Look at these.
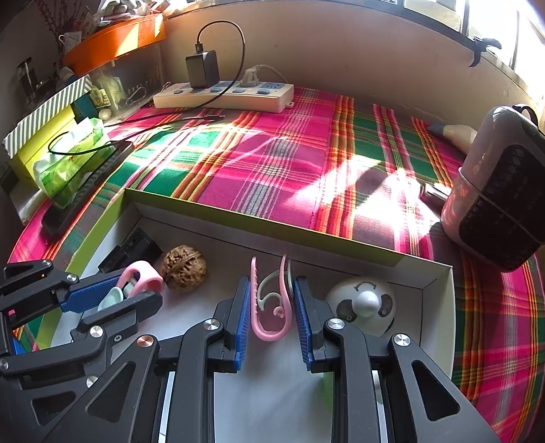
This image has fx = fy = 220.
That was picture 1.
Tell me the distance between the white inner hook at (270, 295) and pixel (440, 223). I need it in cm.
17.1 cm
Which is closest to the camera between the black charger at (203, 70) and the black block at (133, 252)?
The black block is in front.
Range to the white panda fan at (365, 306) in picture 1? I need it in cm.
The depth is 10.1 cm.
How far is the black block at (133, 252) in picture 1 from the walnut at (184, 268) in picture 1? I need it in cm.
About 4.4 cm.
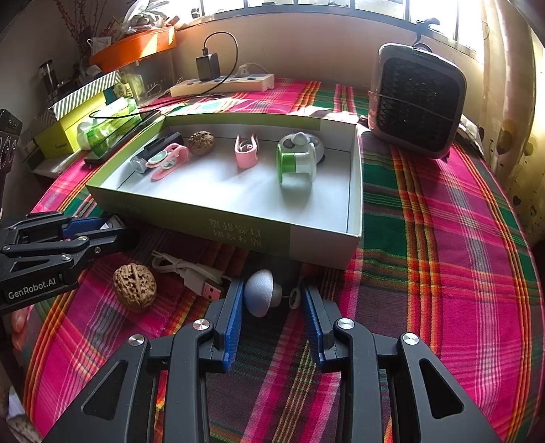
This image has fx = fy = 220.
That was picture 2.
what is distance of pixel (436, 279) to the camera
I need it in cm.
Maybe 12.2 cm.
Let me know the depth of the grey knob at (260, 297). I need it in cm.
The grey knob at (260, 297) sits about 10.2 cm away.
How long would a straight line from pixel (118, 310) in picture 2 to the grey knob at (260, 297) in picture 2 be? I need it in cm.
Straight line: 10.6 cm.
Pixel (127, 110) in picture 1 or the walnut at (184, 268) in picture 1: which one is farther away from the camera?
Pixel (127, 110) in picture 1 sits farther back.
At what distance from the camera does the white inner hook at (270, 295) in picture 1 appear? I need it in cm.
It's about 10.9 cm away.
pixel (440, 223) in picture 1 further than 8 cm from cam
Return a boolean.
true
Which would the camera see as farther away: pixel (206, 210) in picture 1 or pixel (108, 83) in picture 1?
The farther one is pixel (108, 83) in picture 1.
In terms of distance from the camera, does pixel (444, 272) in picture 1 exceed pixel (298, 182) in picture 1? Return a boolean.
false
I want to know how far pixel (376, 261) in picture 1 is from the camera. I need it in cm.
About 11.6 cm from the camera.
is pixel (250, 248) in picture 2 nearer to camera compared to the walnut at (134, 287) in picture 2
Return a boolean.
false
